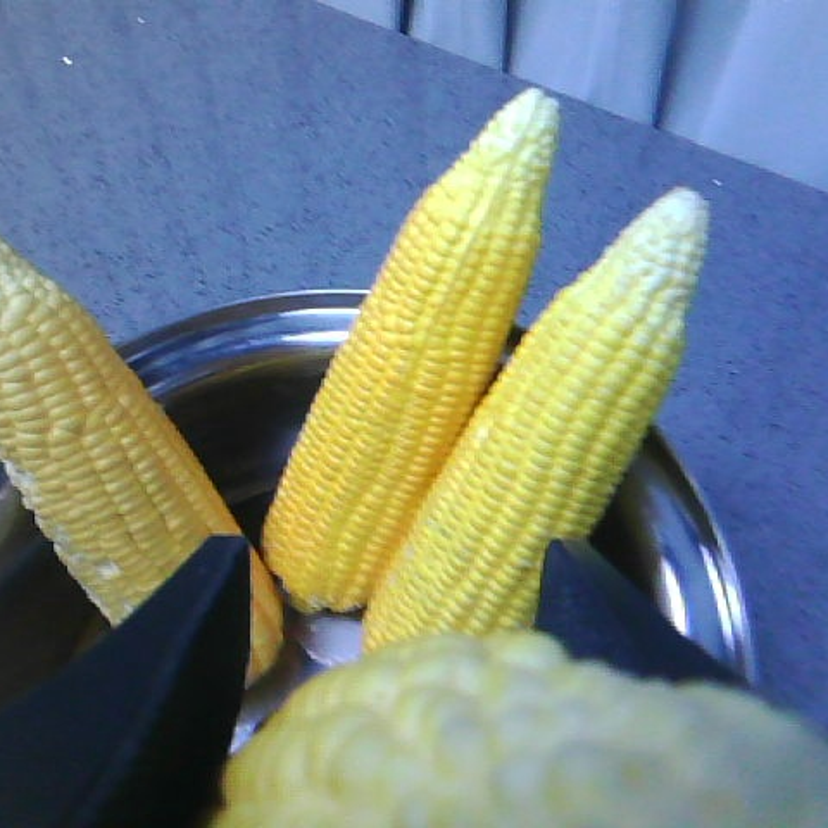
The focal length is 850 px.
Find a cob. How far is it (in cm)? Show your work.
Location: (532, 473)
Edges: (486, 395), (622, 473)
Span in the image = √((622 − 486)² + (473 − 395)²) = 157 px
Physical span ≈ 4.4 cm
Depth = focal length × physical span / span in the image = 850 × 4.4 / 157 = 23.8 cm
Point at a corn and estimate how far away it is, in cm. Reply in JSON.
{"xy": [118, 492], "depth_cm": 24.2}
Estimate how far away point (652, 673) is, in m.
0.083
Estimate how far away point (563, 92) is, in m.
0.596
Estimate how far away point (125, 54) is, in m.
0.655
